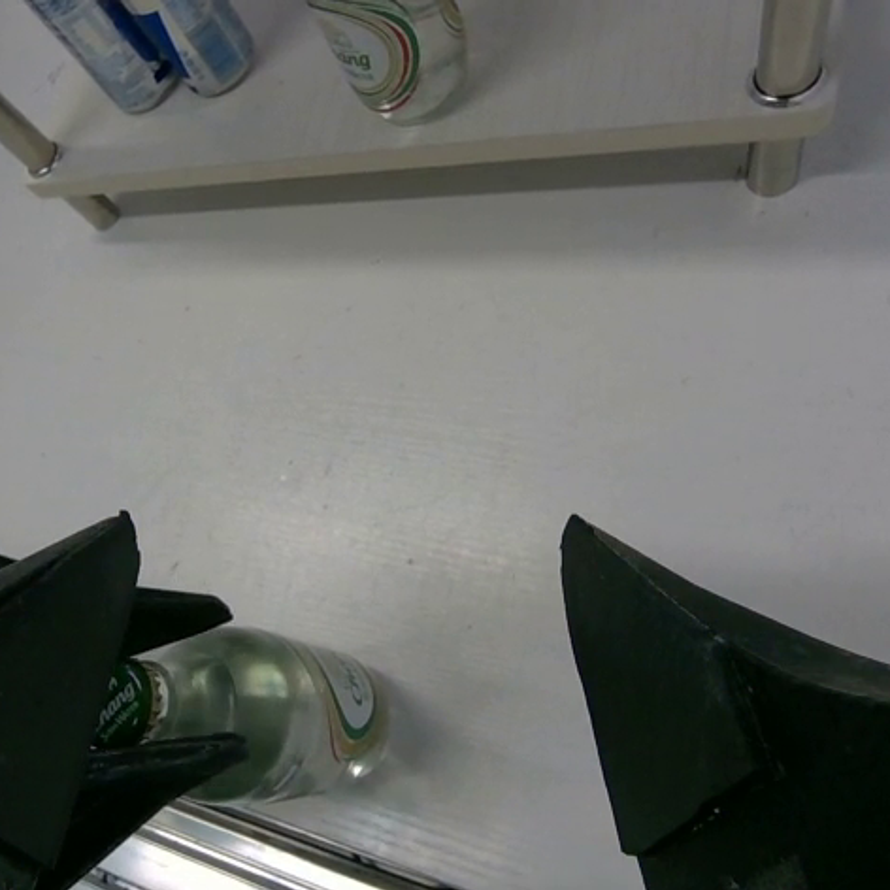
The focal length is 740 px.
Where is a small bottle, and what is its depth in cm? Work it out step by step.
Pixel: (308, 708)
Opposite edges: (242, 630), (242, 802)
Size in the image = 802 − 630 = 172 px
Physical size ≈ 5.9 cm
Depth = focal length × physical size / size in the image = 740 × 5.9 / 172 = 25.4 cm
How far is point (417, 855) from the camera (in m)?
0.33
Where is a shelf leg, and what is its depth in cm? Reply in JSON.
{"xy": [40, 155], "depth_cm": 50.4}
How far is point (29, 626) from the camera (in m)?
0.10
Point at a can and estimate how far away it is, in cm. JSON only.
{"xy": [202, 36], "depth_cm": 43.3}
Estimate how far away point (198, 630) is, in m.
0.25
